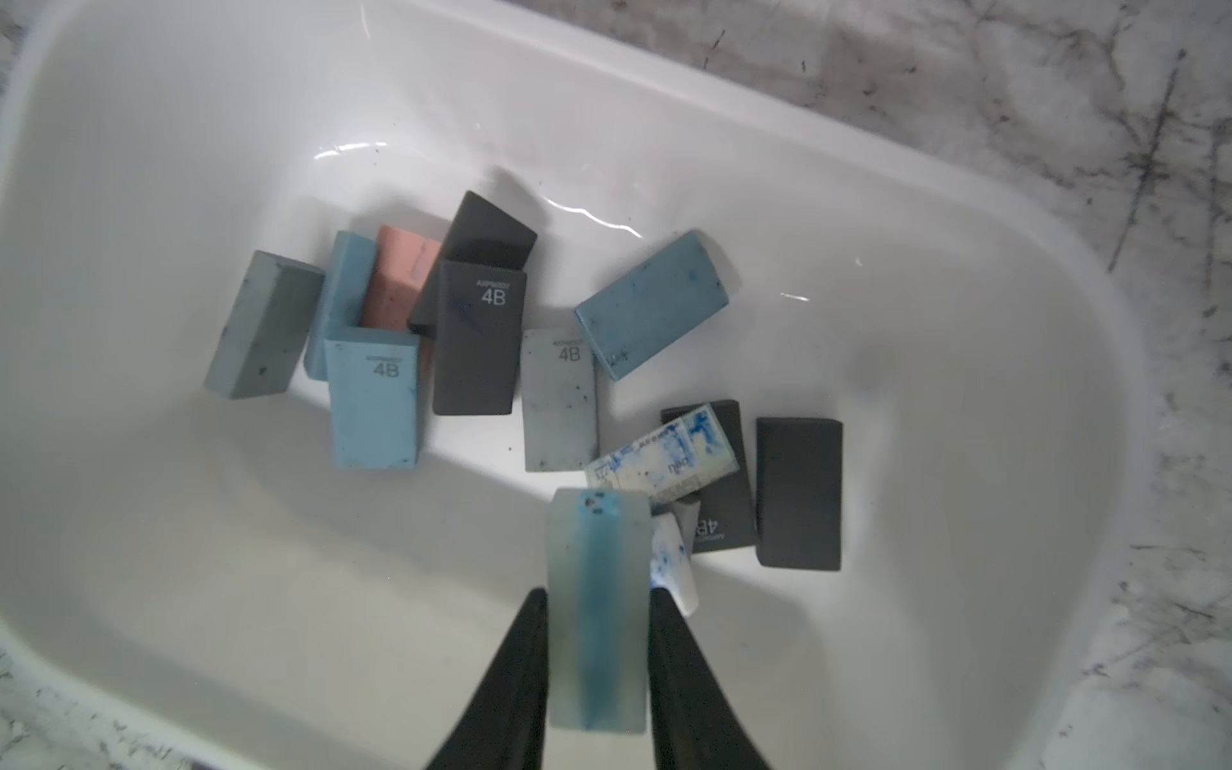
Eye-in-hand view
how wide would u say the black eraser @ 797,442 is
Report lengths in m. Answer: 0.027 m
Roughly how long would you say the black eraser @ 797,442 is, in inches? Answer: 1.8 in
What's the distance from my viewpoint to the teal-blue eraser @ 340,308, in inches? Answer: 5.4 in
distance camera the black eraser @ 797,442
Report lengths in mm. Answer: 138 mm
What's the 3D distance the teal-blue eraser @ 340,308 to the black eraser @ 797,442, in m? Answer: 0.152 m
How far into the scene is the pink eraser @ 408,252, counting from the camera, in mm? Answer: 142 mm
